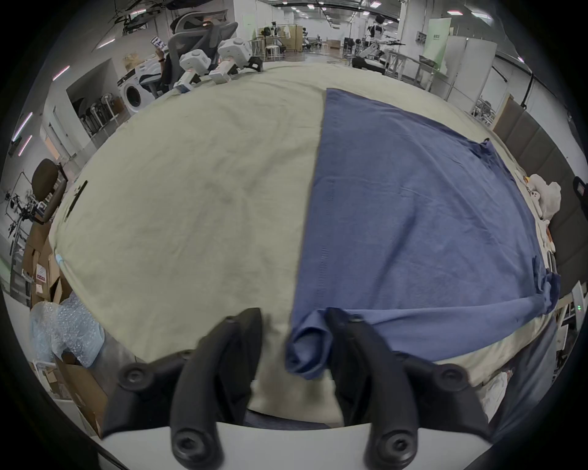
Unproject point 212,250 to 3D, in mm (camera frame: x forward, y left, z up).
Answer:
(132, 68, -12)

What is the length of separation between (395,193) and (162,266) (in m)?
0.238

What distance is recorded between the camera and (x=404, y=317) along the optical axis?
0.116m

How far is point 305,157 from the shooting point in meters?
0.182

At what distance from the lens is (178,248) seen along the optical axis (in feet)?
0.432

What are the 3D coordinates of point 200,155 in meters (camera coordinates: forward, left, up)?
(0.189, 0.122, 0.104)

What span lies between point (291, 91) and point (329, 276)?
1.305 feet

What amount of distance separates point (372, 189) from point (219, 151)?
0.189 metres

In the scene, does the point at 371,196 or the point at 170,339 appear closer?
the point at 170,339

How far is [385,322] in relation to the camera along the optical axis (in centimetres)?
11.7

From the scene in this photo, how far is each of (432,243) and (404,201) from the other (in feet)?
0.171

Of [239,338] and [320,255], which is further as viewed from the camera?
[320,255]

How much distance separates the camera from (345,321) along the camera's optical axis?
8.6cm

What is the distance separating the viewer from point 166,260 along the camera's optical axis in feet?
0.417

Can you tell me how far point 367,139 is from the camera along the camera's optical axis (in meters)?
0.204

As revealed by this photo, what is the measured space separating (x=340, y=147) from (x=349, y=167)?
3.7 cm

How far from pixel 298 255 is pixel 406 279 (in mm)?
96

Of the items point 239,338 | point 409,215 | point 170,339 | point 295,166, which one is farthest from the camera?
point 295,166

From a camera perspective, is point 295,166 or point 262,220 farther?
point 295,166

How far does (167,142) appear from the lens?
21.8 centimetres

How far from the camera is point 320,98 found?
28.1cm

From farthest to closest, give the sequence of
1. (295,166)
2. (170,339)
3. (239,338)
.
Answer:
(295,166)
(170,339)
(239,338)

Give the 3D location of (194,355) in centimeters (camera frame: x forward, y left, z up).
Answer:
(5.1, 4.0, -4.8)
